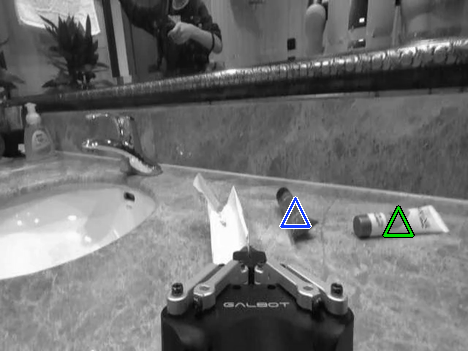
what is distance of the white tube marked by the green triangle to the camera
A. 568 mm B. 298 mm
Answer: B
